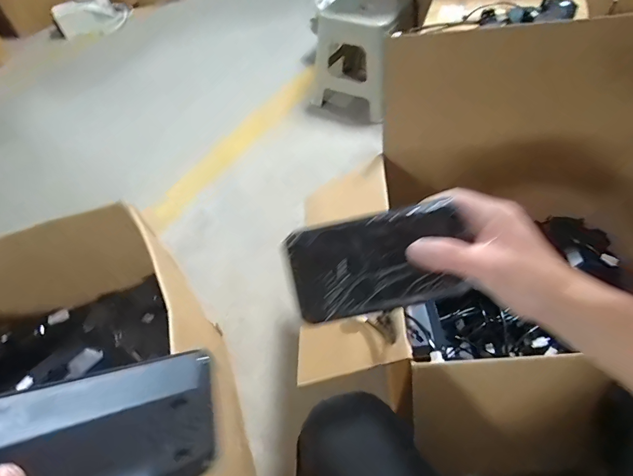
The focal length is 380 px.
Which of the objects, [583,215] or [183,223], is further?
[183,223]

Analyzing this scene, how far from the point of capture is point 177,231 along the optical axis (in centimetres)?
116.1

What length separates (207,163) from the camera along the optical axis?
1176 millimetres

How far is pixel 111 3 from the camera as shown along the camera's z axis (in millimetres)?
2246

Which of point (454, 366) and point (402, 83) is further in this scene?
point (402, 83)

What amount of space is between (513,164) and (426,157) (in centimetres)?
20.1

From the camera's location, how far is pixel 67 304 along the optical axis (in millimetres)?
687

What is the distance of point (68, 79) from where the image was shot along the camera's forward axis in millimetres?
2342

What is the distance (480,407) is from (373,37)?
1253mm

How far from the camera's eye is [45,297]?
2.173 ft

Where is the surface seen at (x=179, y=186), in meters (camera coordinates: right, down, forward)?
(-0.416, -0.156, 1.156)

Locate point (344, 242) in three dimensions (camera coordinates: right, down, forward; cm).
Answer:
(2.6, 0.5, 34.9)

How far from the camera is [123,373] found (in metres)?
0.25

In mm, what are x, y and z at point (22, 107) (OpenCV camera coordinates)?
(-1766, -780, 2278)

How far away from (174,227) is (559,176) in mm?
1023

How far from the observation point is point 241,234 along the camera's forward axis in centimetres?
122.7

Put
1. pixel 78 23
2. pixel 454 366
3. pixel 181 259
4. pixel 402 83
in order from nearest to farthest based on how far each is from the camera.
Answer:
pixel 454 366 < pixel 402 83 < pixel 181 259 < pixel 78 23

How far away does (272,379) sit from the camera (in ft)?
3.15

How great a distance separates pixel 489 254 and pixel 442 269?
40mm

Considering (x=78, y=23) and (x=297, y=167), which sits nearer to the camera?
(x=297, y=167)

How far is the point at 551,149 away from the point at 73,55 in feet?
8.60

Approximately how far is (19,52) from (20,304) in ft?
7.32

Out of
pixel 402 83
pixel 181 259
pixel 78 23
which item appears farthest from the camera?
pixel 78 23
